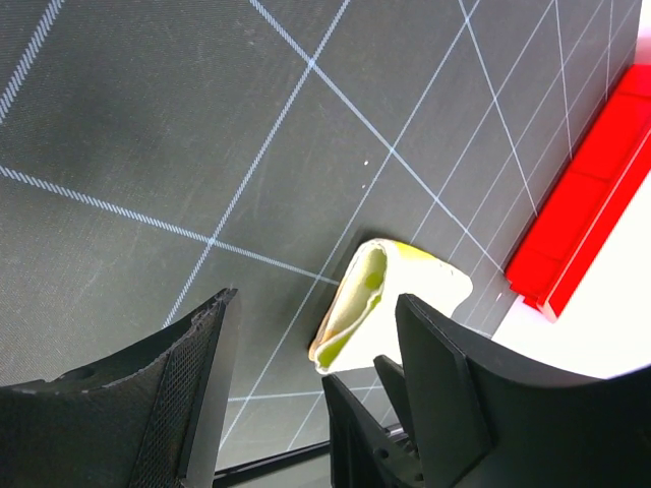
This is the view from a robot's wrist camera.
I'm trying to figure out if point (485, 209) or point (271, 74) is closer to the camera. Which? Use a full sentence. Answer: Comparing point (485, 209) and point (271, 74), the smaller distance from the camera belongs to point (271, 74).
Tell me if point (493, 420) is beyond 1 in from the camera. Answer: yes
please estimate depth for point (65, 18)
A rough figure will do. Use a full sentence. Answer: In this image, the depth of point (65, 18) is roughly 5 in.
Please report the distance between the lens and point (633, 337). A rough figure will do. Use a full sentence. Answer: Point (633, 337) has a depth from the camera of 31 in.
